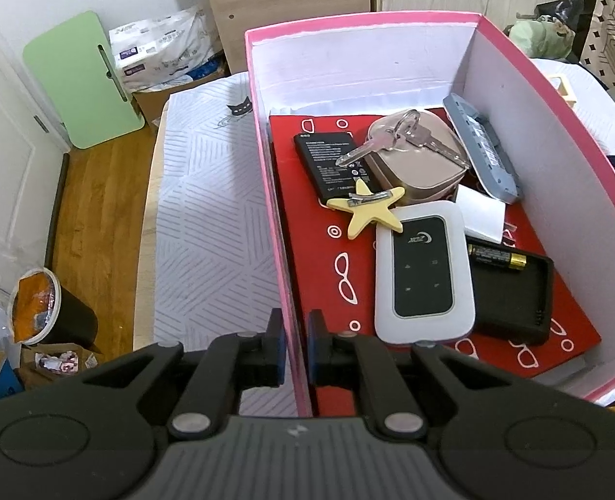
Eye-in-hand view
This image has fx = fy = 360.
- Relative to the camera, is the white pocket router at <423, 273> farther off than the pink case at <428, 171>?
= No.
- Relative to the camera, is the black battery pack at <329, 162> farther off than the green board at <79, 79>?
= No.
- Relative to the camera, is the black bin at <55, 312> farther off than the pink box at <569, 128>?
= Yes.
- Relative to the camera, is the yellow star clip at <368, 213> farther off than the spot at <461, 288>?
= Yes.
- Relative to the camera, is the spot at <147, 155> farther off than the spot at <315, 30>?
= Yes.
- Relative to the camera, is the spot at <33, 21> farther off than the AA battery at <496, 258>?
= Yes.
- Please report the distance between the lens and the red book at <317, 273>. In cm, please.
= 22.0
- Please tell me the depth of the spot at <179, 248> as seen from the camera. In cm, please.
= 27.1
